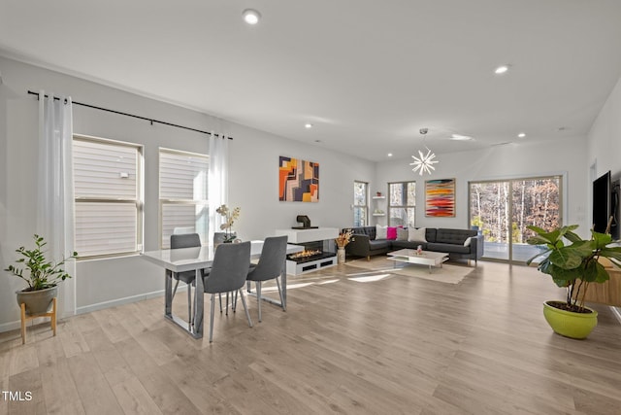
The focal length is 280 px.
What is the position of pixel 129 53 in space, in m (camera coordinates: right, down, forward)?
(-1.81, -1.53, 2.79)

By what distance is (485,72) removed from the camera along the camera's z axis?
10.2 feet

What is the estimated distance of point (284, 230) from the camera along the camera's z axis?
219 inches

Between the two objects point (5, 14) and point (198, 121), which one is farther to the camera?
point (198, 121)

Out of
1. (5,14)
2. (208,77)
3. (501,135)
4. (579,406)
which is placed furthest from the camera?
(501,135)

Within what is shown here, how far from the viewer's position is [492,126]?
5078 millimetres

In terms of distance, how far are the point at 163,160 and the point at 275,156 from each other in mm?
2163

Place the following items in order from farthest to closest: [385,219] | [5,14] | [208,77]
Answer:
1. [385,219]
2. [208,77]
3. [5,14]

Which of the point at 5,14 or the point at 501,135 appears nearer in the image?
the point at 5,14

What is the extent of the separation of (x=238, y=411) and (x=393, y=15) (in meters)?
3.02

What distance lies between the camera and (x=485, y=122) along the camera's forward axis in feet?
15.9

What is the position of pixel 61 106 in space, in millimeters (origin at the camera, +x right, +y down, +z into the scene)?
(-2826, -1146, 3174)

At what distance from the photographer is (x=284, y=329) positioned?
9.44 feet

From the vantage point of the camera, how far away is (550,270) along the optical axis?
269 cm

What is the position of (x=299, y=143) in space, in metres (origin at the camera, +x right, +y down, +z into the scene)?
(-0.25, -1.44, 6.28)

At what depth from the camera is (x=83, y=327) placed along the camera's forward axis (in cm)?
297

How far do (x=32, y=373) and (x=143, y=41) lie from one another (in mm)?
2884

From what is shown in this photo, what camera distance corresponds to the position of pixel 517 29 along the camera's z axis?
7.73ft

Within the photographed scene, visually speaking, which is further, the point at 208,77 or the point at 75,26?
the point at 208,77

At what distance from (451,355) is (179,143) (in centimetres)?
431

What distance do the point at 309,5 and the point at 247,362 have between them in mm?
2822

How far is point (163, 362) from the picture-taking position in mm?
2283

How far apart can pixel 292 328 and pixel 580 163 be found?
667 cm
